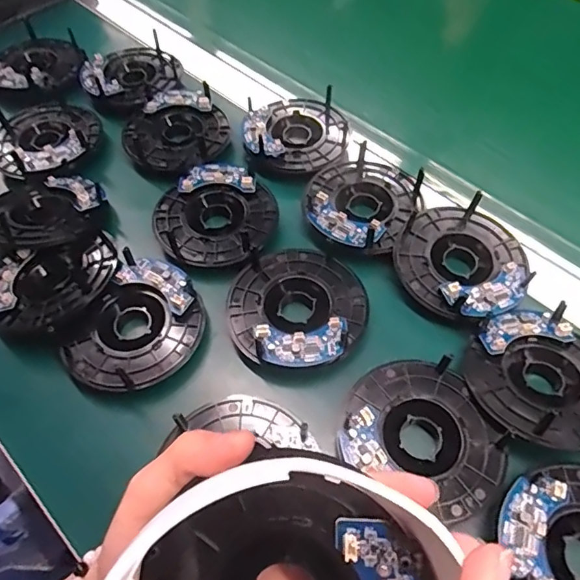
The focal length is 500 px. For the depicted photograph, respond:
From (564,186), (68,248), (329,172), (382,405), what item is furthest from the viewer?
(564,186)

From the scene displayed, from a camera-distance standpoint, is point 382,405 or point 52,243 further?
point 52,243

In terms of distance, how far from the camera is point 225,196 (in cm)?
42.9

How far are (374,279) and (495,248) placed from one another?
0.10 m

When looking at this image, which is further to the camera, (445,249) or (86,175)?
(86,175)

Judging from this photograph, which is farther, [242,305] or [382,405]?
[242,305]

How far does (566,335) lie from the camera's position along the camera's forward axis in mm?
345

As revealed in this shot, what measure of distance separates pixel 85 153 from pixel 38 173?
0.04 m

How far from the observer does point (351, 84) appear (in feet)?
3.69

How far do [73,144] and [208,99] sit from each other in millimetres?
134

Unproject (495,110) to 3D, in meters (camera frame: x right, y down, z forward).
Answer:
(0.494, -0.432, 1.194)

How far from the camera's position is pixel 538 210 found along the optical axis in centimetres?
115.3

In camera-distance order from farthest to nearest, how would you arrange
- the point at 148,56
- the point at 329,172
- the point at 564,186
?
the point at 564,186 > the point at 148,56 > the point at 329,172

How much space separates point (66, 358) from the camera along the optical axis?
0.36 meters

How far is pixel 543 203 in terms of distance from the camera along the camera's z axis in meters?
1.14

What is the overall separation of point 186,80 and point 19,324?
31.8cm

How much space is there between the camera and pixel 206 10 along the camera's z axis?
1258 millimetres

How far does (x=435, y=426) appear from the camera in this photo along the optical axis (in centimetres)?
31.9

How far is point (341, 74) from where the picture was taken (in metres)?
1.11

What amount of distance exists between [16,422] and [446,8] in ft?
6.18

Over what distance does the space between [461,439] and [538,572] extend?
7.8 cm

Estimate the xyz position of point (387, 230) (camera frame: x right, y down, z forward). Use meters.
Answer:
(0.079, -0.048, 0.402)

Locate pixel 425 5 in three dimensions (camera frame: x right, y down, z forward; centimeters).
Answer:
(44.1, -92.6, 161.9)
